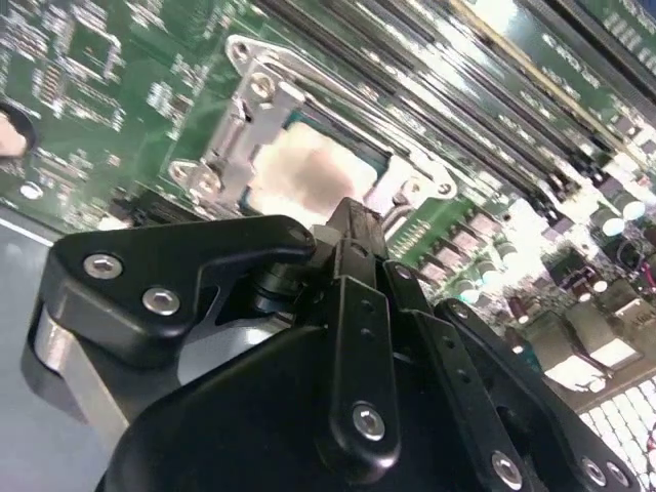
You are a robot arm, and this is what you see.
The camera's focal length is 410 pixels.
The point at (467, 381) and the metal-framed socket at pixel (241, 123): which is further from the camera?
The metal-framed socket at pixel (241, 123).

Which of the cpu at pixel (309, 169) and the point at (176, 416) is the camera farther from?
The cpu at pixel (309, 169).

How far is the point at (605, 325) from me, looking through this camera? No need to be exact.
18 cm.

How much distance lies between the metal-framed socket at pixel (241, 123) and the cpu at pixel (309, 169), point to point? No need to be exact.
3 cm.

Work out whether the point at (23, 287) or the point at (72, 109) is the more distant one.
The point at (23, 287).

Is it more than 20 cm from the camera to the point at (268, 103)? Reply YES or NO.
NO.

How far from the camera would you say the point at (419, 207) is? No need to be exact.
18 cm.

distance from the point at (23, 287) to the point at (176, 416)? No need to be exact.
20 cm.

